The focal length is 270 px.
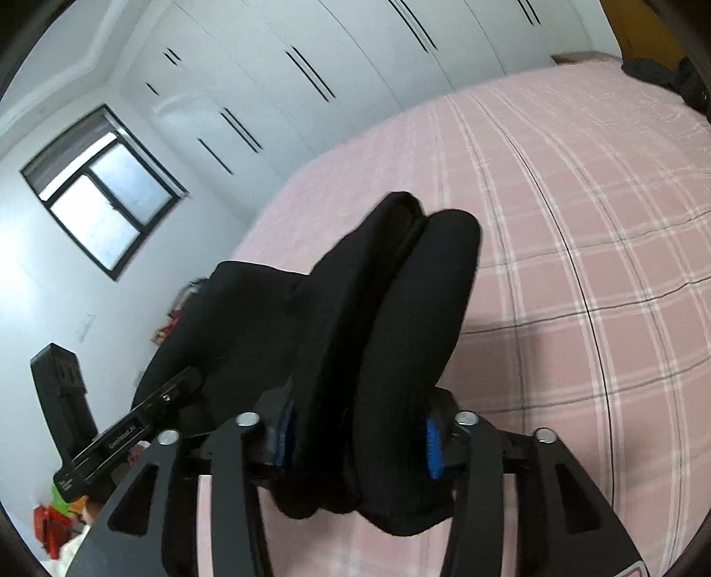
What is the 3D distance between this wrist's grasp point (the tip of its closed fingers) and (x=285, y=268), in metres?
0.477

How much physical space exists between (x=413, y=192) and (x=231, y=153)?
2303 mm

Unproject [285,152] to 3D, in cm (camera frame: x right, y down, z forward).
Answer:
(-59.5, -118.0, 200.0)

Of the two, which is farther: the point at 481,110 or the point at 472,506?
the point at 481,110

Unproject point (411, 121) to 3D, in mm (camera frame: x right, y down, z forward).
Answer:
(186, -598, 794)

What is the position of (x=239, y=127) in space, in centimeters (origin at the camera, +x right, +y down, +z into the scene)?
(-98.7, -141.2, 183.2)

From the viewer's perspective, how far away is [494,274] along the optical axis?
0.866 feet

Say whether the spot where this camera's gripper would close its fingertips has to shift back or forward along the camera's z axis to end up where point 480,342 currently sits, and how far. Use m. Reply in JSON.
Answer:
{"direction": "forward", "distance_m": 0.102}

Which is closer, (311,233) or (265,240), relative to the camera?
(311,233)

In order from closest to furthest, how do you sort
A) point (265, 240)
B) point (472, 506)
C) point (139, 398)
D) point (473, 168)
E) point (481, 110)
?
point (472, 506)
point (139, 398)
point (473, 168)
point (481, 110)
point (265, 240)

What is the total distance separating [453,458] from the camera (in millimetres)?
67

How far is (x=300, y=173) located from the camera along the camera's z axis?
1192 millimetres

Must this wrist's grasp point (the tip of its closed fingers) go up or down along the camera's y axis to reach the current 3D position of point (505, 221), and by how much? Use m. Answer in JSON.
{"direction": "up", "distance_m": 0.128}

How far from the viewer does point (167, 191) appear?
6.754 ft

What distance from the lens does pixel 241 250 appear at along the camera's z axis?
909 mm

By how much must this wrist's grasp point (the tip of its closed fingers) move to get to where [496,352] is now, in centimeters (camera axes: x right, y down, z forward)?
(12.1, 1.4, 8.6)

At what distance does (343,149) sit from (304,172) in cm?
22.5

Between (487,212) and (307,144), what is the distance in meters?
2.000

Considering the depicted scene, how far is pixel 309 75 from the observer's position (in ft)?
4.736

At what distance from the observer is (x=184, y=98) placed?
1580 millimetres

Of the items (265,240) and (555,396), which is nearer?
(555,396)

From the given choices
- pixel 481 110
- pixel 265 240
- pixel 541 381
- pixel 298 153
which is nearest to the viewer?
pixel 541 381

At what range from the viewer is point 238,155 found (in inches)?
81.45

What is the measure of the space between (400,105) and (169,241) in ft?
7.262

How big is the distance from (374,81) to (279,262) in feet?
5.312

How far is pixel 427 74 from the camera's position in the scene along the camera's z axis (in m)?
1.312

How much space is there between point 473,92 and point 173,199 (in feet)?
8.557
